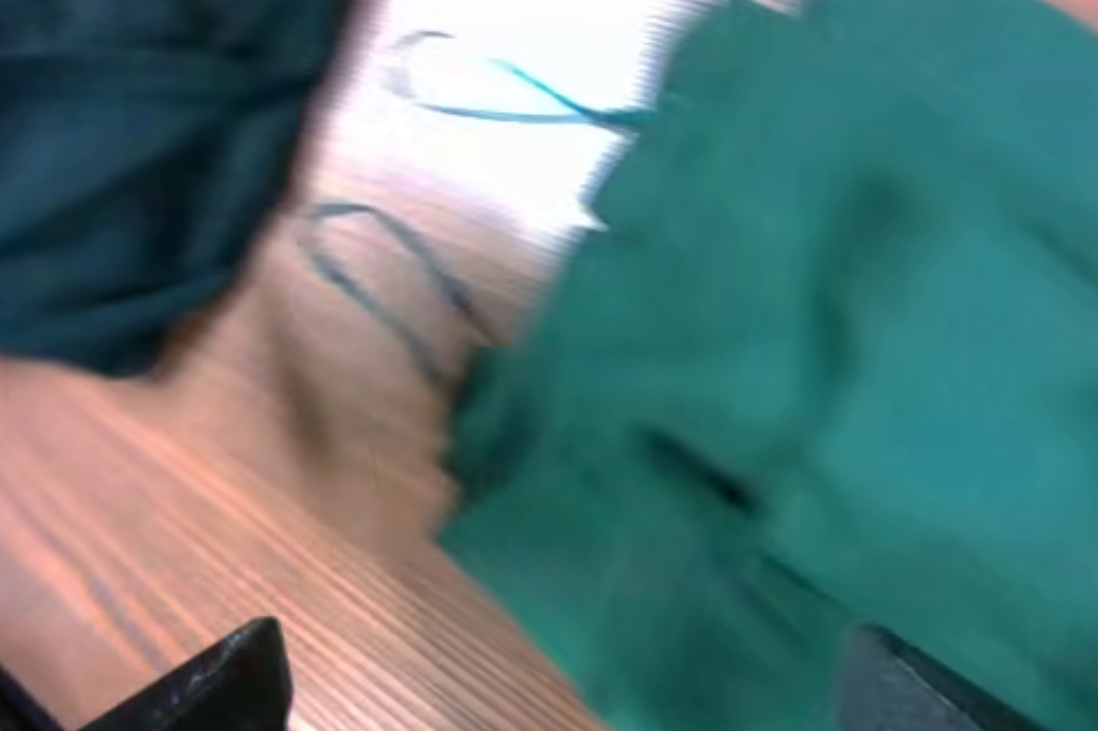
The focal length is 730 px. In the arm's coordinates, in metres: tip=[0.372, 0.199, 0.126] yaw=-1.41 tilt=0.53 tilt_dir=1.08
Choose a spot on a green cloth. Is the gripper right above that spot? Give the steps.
Green cloth: pixel (892, 394)
Spot straight below the gripper: (767, 461)
Offset right in the image ≈ 0.033 m
Offset up in the image ≈ 0.022 m
Image right, in the arm's axes = (cos(yaw), sin(yaw)) = (cos(-1.41), sin(-1.41)) = (0.160, -0.987)
Image up, in the arm's axes = (-sin(yaw), cos(yaw)) = (0.987, 0.160)
Move = offset right × image right + offset up × image up = 0.033 × (0.160, -0.987) + 0.022 × (0.987, 0.160) = (0.027, -0.029) m
Goal = tip + move = (0.372, 0.199) + (0.027, -0.029) = (0.399, 0.170) m
Length of the move = √(0.027² + (-0.029)²) = 0.040 m
Lined up (within 0.02 m)? 0.040 ≥ 0.02, so no
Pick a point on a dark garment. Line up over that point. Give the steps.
Dark garment: pixel (86, 109)
Spot straight below the gripper: (767, 461)
Offset right in the image ≈ -0.256 m
Offset up in the image ≈ 0.119 m
Image right, in the arm's axes = (cos(yaw), sin(yaw)) = (cos(-1.41), sin(-1.41)) = (0.160, -0.987)
Image up, in the arm's axes = (-sin(yaw), cos(yaw)) = (0.987, 0.160)
Move = offset right × image right + offset up × image up = -0.256 × (0.160, -0.987) + 0.119 × (0.987, 0.160) = (0.076, 0.272) m
Goal = tip + move = (0.372, 0.199) + (0.076, 0.272) = (0.448, 0.471) m
Length of the move = √(0.076² + 0.272²) = 0.282 m
Lined up already (within 0.02 m)? 0.282 ≥ 0.02, so no
